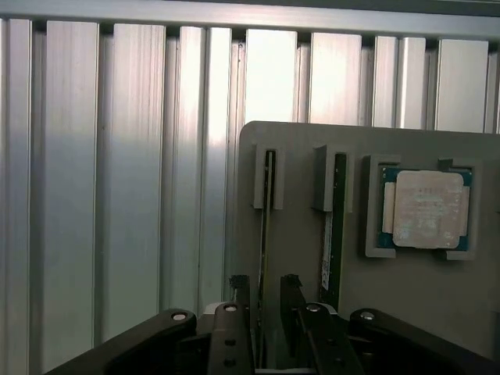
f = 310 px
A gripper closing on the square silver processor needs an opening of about 40 mm.
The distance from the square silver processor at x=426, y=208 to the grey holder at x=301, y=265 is 77 mm.
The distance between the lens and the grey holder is 181 mm.
